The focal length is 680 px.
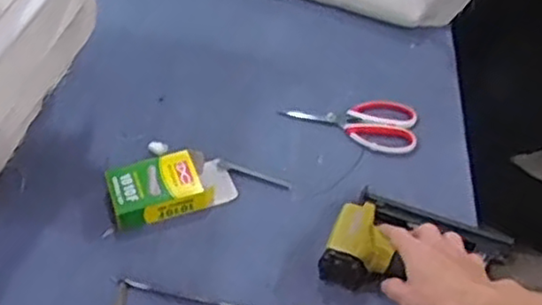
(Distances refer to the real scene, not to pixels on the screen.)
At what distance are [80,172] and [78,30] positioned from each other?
202mm

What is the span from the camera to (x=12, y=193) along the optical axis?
0.86 metres

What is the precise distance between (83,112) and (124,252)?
0.846ft

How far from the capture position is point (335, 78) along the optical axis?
102.6 centimetres

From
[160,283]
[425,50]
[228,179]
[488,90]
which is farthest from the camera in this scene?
[488,90]

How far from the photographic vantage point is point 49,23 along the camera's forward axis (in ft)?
2.40

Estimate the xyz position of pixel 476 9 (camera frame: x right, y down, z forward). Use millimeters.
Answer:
(334, -235, 1128)

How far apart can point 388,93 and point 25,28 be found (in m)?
0.53

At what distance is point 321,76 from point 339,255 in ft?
1.18

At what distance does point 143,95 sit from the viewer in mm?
991

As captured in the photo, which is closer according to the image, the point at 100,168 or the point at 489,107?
the point at 100,168

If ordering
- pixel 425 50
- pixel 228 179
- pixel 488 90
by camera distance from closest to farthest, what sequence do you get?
pixel 228 179, pixel 425 50, pixel 488 90

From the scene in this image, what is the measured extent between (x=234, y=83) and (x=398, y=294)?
1.468 feet

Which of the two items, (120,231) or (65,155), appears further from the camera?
(65,155)

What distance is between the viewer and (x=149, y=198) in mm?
818

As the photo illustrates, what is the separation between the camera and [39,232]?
0.81 metres

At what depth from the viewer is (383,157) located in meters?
0.92

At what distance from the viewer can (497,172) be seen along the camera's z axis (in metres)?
1.32

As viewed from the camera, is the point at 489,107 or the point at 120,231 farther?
the point at 489,107

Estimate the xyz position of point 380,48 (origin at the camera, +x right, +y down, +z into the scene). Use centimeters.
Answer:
(17.2, -16.6, 108.5)

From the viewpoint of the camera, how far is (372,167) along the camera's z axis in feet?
2.94

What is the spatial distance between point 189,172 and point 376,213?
0.23 m

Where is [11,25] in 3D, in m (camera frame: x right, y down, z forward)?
(-0.268, -0.131, 0.670)
